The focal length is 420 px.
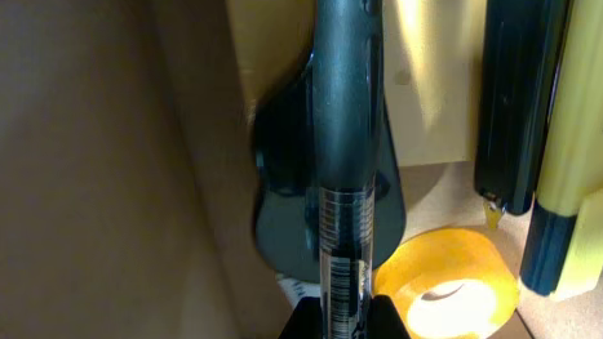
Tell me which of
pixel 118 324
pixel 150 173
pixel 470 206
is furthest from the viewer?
pixel 470 206

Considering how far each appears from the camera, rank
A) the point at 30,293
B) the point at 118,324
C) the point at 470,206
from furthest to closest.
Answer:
the point at 470,206 > the point at 118,324 > the point at 30,293

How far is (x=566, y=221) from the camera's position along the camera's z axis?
111mm

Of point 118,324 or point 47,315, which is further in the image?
point 118,324

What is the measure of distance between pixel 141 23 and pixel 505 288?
0.152 metres

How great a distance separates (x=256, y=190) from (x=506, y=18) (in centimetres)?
9.1

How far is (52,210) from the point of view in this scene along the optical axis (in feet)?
0.241

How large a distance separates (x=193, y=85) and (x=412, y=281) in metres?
0.102

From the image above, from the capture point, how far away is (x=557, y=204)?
111 mm

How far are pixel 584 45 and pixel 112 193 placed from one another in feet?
0.363

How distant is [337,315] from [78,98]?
0.066 meters

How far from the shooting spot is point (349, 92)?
2.81 inches

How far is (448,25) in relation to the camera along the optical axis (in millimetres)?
105

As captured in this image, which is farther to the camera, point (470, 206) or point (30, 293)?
point (470, 206)

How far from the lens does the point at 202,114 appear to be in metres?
0.128

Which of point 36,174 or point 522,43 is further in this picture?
point 522,43

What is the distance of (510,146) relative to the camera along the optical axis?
0.372ft

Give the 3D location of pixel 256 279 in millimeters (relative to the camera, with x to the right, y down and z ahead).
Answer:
(-17, 43, 166)

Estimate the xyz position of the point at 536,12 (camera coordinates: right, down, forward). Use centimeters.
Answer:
(5.5, -3.7, 9.4)

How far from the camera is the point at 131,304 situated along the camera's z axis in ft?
0.312

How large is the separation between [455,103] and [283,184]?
54 mm

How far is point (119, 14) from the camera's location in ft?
0.347

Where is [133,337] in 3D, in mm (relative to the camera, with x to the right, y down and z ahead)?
(-36, 36, 94)
